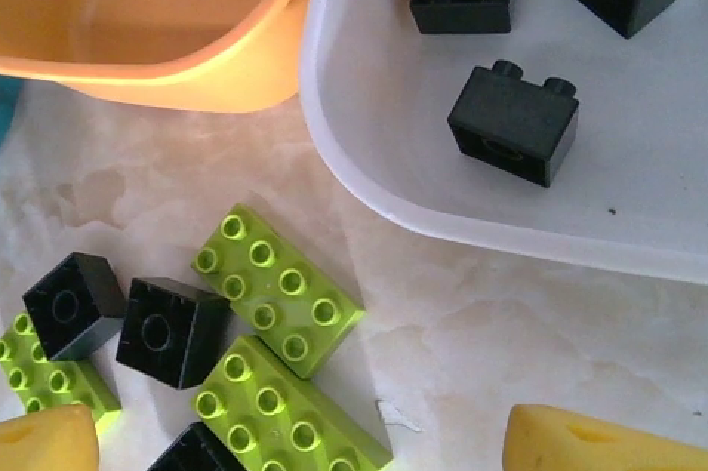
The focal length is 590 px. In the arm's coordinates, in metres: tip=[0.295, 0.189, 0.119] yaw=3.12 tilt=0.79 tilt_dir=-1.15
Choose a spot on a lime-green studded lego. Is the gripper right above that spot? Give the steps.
Lime-green studded lego: pixel (289, 434)
Going straight down, the gripper lands at: (433, 397)
Offset right in the image ≈ -0.041 m
Offset up in the image ≈ -0.011 m
Image right, in the arm's axes = (cos(yaw), sin(yaw)) = (cos(3.12), sin(3.12)) = (-1.000, 0.022)
Image up, in the arm's axes = (-sin(yaw), cos(yaw)) = (-0.022, -1.000)
Move = offset right * image right + offset up * image up = -0.041 * (-1.000, 0.022) + (-0.011) * (-0.022, -1.000) = (0.041, 0.010) m
New position = tip + move = (0.295, 0.189) + (0.041, 0.010) = (0.336, 0.199) m
Distance to move = sqrt(0.041^2 + 0.010^2) = 0.042 m
Lined up (within 0.02 m)? 0.042 >= 0.02, so no
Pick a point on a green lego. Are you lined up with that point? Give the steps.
Green lego: pixel (299, 311)
Going straight down, the gripper lands at: (433, 397)
Offset right in the image ≈ -0.042 m
Offset up in the image ≈ 0.029 m
Image right, in the arm's axes = (cos(yaw), sin(yaw)) = (cos(3.12), sin(3.12)) = (-1.000, 0.022)
Image up, in the arm's axes = (-sin(yaw), cos(yaw)) = (-0.022, -1.000)
Move = offset right * image right + offset up * image up = -0.042 * (-1.000, 0.022) + 0.029 * (-0.022, -1.000) = (0.041, -0.030) m
New position = tip + move = (0.295, 0.189) + (0.041, -0.030) = (0.336, 0.159) m
Distance to move = sqrt(0.041^2 + (-0.030)^2) = 0.051 m
Lined up (within 0.02 m)? 0.051 >= 0.02, so no
